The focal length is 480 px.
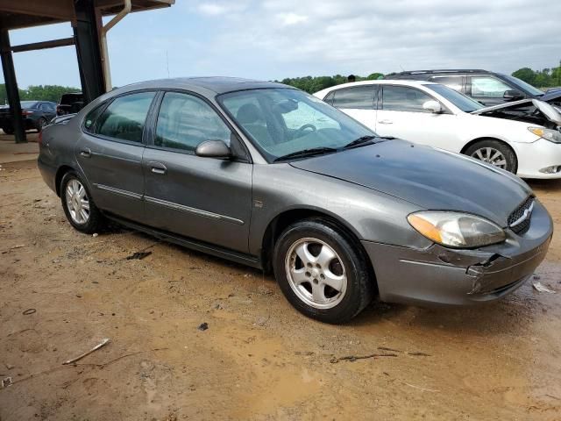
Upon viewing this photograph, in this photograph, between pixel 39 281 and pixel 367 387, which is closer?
pixel 367 387

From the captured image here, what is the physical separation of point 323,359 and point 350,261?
59cm

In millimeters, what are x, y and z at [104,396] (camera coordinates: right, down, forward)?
(-903, 957, 2465)

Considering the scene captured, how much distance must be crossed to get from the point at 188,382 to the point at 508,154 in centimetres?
566

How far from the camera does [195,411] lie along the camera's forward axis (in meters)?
2.34

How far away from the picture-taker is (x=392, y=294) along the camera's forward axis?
284 cm

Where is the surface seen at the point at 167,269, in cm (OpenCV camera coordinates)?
(-96, 51, 411)

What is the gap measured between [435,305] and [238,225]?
4.73ft

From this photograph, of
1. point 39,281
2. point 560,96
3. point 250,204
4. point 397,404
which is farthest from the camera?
point 560,96

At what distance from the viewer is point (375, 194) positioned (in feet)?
9.39

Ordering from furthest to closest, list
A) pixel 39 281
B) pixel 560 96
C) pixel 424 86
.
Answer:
pixel 560 96, pixel 424 86, pixel 39 281

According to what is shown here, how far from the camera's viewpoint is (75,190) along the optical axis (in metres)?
5.01

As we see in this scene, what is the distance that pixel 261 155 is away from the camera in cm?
337

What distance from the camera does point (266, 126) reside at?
3645mm

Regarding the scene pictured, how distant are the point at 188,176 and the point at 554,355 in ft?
8.83

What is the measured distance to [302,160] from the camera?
131 inches

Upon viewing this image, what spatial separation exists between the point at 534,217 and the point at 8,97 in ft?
51.1

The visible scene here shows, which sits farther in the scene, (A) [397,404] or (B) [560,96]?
(B) [560,96]

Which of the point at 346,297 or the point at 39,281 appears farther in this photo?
the point at 39,281

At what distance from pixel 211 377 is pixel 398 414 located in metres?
0.99

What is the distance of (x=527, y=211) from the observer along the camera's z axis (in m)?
3.20

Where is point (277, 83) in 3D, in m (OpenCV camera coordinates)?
(-0.03, -1.16, 4.39)

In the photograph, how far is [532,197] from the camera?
3414 mm
